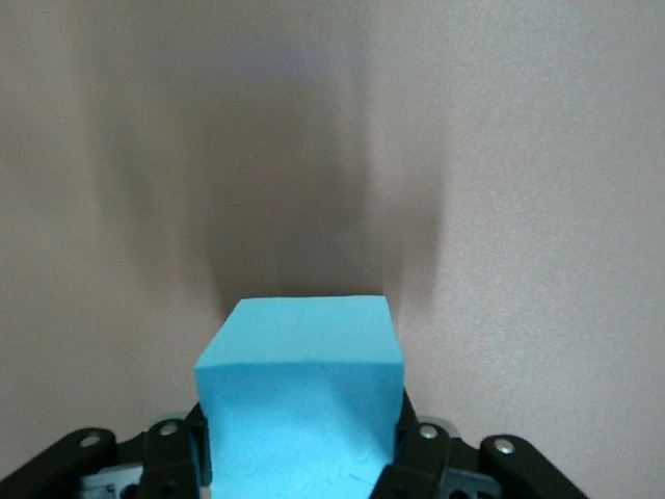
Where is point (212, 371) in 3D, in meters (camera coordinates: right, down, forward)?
(-0.035, 0.033, 0.113)

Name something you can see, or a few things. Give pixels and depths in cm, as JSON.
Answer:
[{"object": "light blue cube", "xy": [302, 395], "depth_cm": 11.6}]

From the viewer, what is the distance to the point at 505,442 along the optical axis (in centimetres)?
10.6

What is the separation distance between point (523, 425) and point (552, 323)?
51 mm

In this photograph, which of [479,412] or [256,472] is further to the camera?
[479,412]

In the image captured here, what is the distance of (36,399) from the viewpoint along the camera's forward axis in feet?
0.707

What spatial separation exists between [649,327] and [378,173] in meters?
0.125

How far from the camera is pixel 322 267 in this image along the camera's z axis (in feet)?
0.565

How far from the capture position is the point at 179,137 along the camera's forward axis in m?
0.166

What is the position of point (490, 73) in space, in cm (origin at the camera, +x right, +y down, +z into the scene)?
(5.6, -6.5, 14.3)

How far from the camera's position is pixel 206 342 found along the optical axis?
19.0cm

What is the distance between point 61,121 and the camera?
0.171 m

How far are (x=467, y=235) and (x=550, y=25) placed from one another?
0.255 feet

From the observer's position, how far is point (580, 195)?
0.150 m

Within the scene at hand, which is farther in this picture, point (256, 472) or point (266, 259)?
point (266, 259)

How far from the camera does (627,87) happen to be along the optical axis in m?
0.139

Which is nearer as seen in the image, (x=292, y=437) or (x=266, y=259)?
(x=292, y=437)

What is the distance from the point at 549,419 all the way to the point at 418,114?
0.468 feet
